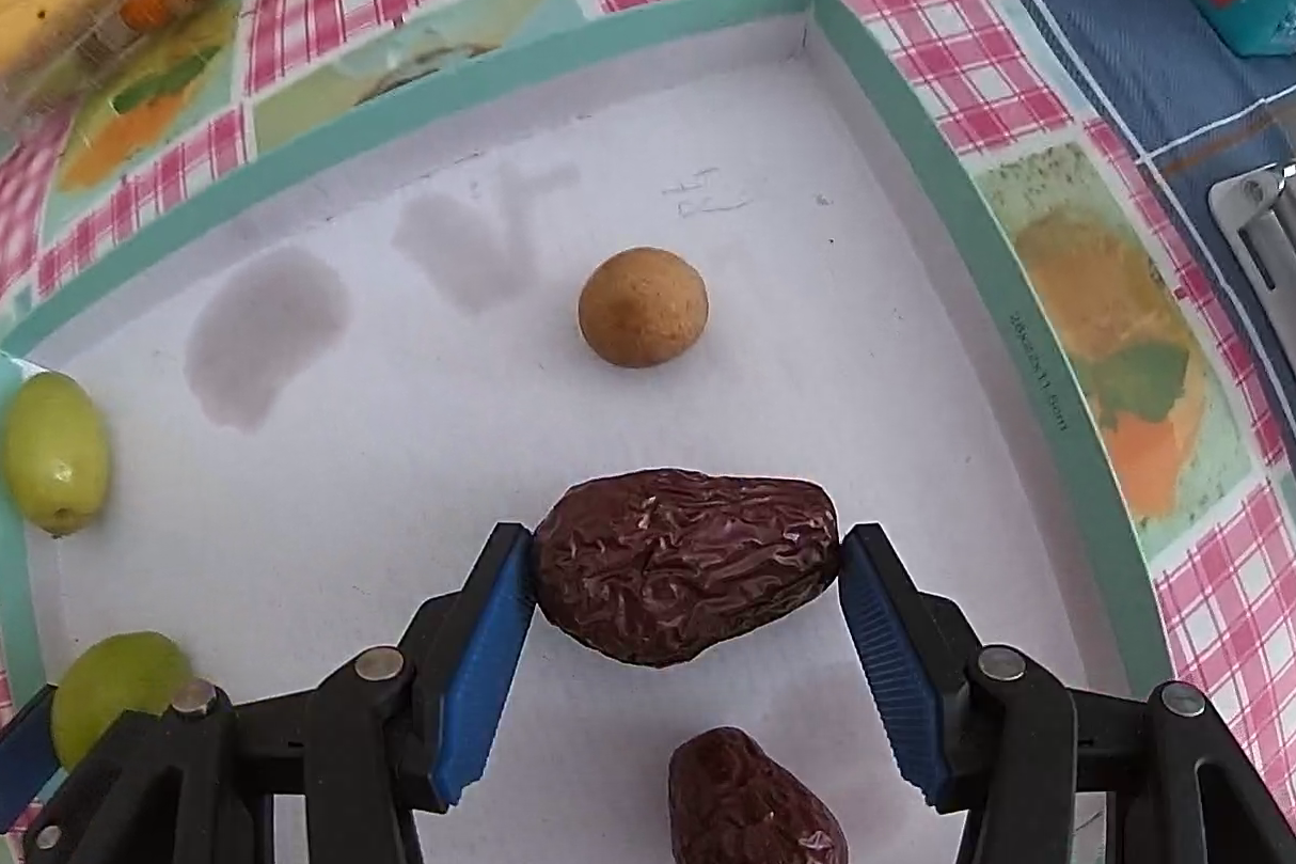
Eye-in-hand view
Width of the small round tan fruit located at (644, 307) please. (Unit: millimeters) About 26 mm
Any idea how wide the wrinkled dark date located at (686, 563) is? (Unit: millimeters) About 33 mm
Give the 3D distance separating the small round tan fruit located at (644, 307) and the wrinkled dark date located at (686, 563). (Unit: millimeters) About 51 mm
distance camera the wrinkled dark date located at (686, 563)
(Unit: millimeters) About 100 mm
wondering how long the wrinkled dark date located at (686, 563) is
(Unit: millimeters) About 52 mm
